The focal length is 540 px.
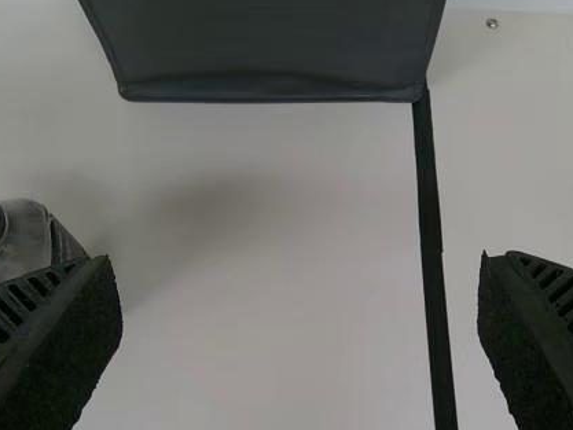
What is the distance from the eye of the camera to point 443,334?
0.43m

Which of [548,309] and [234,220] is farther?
[234,220]

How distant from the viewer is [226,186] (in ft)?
1.63

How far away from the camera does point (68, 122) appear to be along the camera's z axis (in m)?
0.54

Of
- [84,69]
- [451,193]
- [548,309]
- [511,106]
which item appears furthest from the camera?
[84,69]

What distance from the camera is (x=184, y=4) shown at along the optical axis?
432mm

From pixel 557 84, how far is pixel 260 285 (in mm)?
368

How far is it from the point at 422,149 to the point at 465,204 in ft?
0.22

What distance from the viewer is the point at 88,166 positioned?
51.2cm

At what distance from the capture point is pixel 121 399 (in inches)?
16.38

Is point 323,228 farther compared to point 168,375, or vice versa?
point 323,228

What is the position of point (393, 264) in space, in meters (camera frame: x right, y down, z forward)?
(0.092, 0.042, 0.456)

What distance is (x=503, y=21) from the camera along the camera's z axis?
1.896 feet

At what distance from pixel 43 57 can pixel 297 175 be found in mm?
293

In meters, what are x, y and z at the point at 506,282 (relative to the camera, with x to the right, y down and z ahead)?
(0.041, 0.013, 0.098)

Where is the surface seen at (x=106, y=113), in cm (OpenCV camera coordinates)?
(-17.1, -9.7, 53.8)

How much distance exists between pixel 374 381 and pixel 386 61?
0.28 meters

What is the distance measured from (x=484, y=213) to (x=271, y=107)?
22.6cm

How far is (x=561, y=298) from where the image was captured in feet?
0.30

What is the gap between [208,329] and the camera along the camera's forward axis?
0.44 m

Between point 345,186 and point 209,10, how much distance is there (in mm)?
185

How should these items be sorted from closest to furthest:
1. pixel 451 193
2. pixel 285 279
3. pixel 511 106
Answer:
pixel 285 279 → pixel 451 193 → pixel 511 106

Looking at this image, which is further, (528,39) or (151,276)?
(528,39)
